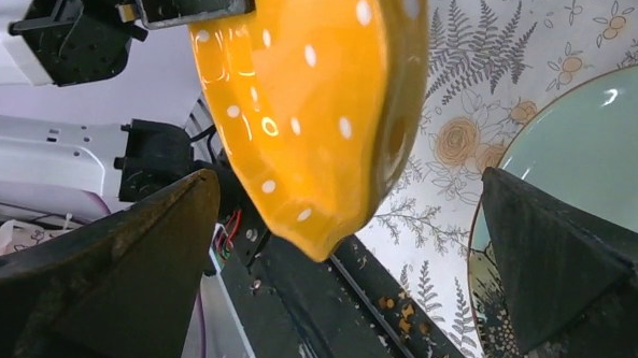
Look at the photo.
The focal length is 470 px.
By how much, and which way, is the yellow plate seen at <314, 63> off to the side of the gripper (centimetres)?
1.2 centimetres to the left

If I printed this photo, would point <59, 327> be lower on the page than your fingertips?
yes

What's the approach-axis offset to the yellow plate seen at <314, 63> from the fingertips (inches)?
1.4 inches

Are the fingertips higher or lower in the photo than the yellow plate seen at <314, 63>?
lower

